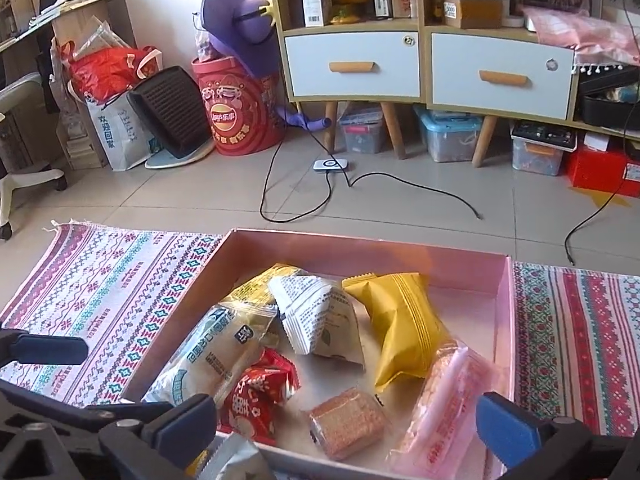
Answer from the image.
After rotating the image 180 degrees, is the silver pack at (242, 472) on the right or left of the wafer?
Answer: right
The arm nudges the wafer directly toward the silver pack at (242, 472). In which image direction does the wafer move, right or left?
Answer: left
